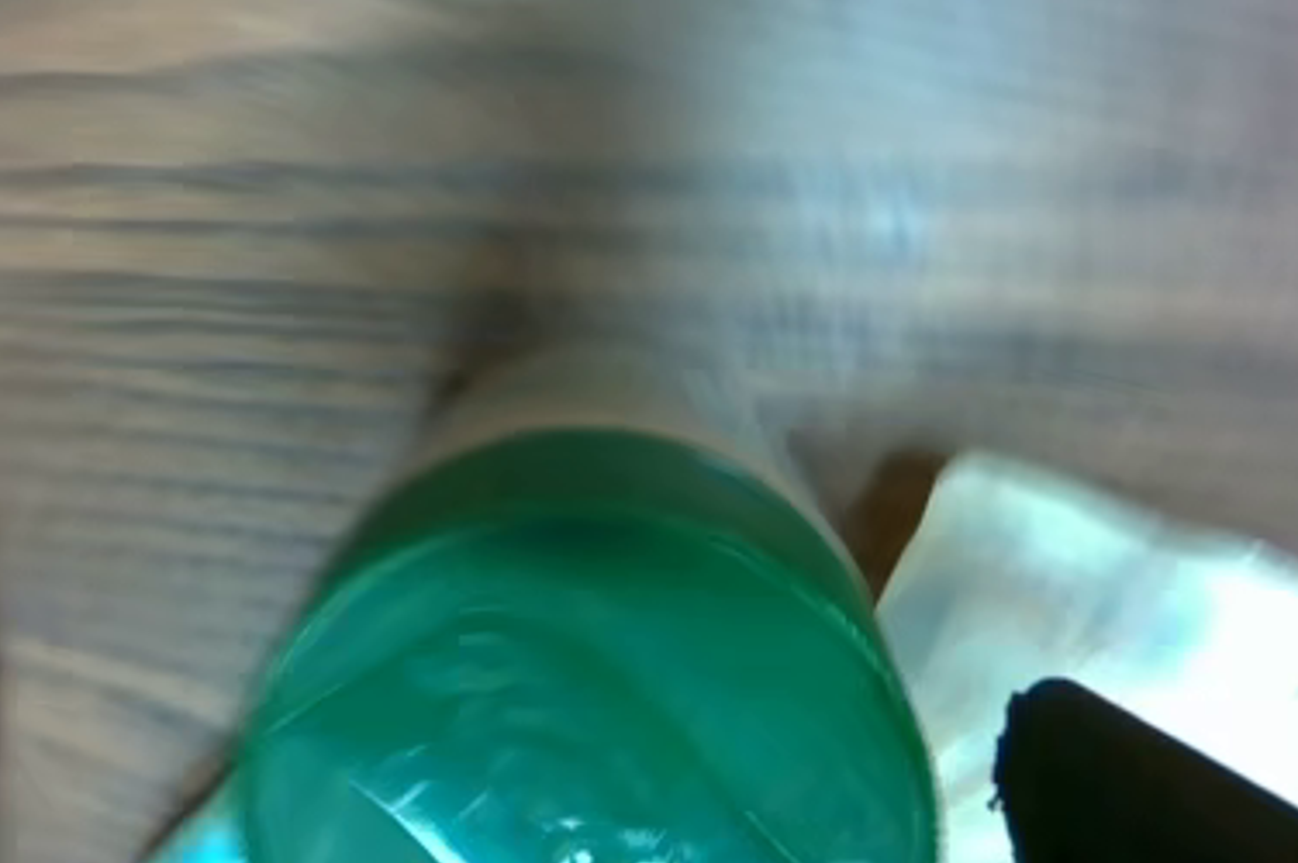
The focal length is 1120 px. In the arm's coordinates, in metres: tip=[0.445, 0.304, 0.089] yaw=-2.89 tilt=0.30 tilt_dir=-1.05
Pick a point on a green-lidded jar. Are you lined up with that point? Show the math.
Green-lidded jar: pixel (578, 747)
Where the gripper would land: (502, 734)
Offset right in the picture ≈ 0.006 m
Offset up in the picture ≈ 0.004 m
Picture right, in the arm's axes = (cos(yaw), sin(yaw)) = (cos(-2.89), sin(-2.89)) = (-0.969, -0.249)
Picture up, in the arm's axes = (-sin(yaw), cos(yaw)) = (0.249, -0.969)
Move = offset right × picture right + offset up × picture up = 0.006 × (-0.969, -0.249) + 0.004 × (0.249, -0.969) = (-0.005, -0.005) m
New position = tip + move = (0.445, 0.304) + (-0.005, -0.005) = (0.440, 0.299) m
Distance to move = √((-0.005)² + (-0.005)²) = 0.007 m
Lined up (within 0.02 m)? 0.007 < 0.02, so yes
